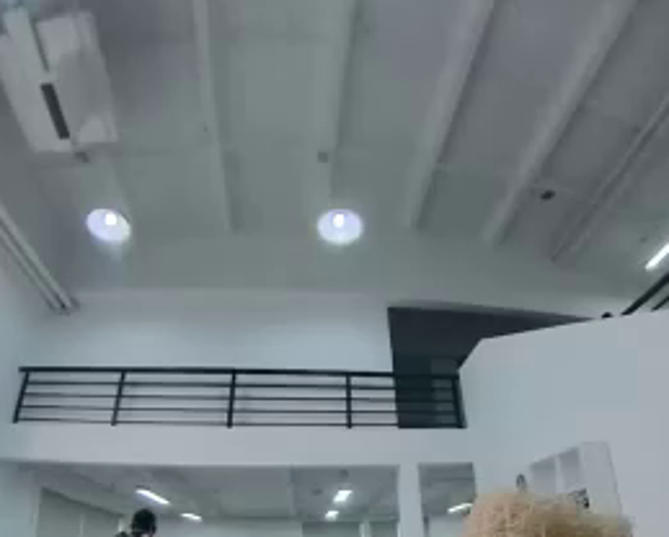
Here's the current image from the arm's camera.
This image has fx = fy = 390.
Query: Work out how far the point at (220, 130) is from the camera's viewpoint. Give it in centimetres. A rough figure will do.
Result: 504 centimetres.
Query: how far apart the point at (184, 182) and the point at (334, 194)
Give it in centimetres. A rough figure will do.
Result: 209 centimetres.
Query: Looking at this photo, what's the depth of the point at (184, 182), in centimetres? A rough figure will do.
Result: 545 centimetres.
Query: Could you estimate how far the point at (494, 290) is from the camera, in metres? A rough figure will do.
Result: 6.09 metres.
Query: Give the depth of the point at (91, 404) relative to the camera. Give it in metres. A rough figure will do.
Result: 4.40 metres.
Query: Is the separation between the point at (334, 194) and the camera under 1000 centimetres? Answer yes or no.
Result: Yes.
